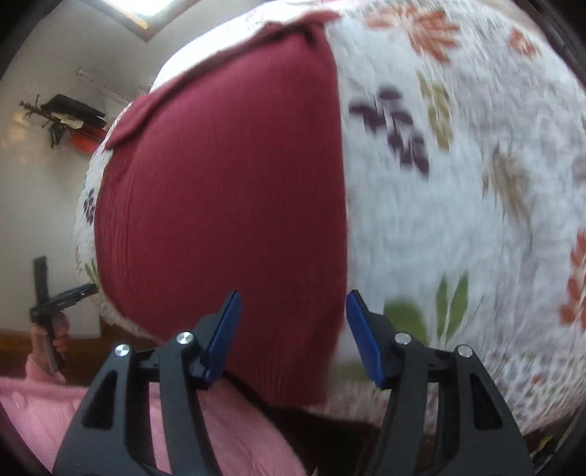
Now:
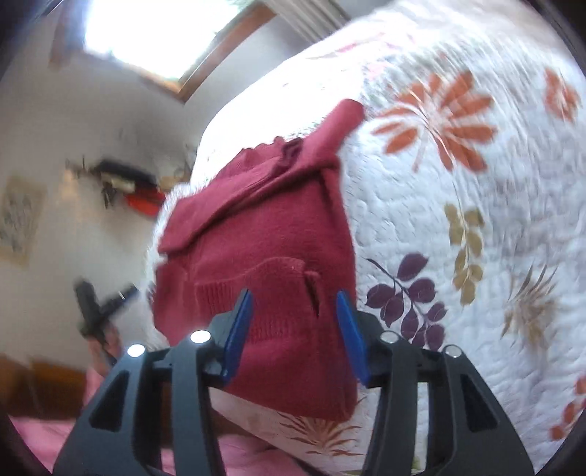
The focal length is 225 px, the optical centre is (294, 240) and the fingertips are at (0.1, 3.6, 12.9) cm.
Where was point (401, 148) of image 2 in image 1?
[378, 26]
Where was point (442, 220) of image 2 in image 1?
[414, 76]
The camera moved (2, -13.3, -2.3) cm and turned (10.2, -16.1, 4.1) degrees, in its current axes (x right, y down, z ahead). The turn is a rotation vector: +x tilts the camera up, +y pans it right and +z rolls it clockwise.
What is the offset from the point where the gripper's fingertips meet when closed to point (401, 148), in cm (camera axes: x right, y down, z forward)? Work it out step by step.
Match in image 1: (378, 26)
Lens distortion: too large to triangulate
Depth ≈ 19.1 cm
Right of the camera ≈ 10.6 cm
Down from the camera ≈ -9.1 cm
From the fingertips = (right, down, depth) - fingertips = (10.6, -9.1, 19.1) - (0.1, 3.6, 12.9) = (10.5, -12.7, 6.2) cm
Between the fingers? no
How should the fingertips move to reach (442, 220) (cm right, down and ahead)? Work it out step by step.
Match in image 1: (414, 76)
Lens distortion: too large to triangulate
Depth ≈ 17.3 cm
Right of the camera ≈ 13.6 cm
Down from the camera ≈ -1.8 cm
From the fingertips = (right, down, depth) - fingertips = (13.6, -1.8, 17.3) - (0.1, 3.6, 12.9) = (13.5, -5.4, 4.4) cm
Between the fingers? no
